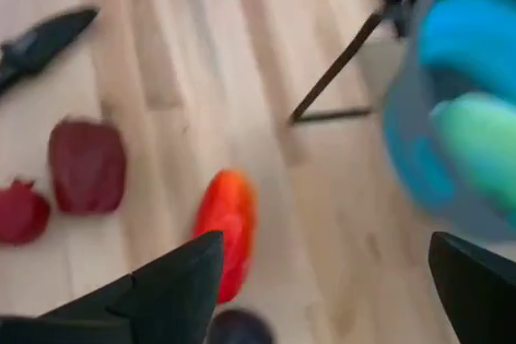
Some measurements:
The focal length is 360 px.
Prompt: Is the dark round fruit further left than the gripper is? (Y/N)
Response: Y

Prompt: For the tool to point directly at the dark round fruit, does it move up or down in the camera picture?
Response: down

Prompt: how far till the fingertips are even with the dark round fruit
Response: ~129 millimeters

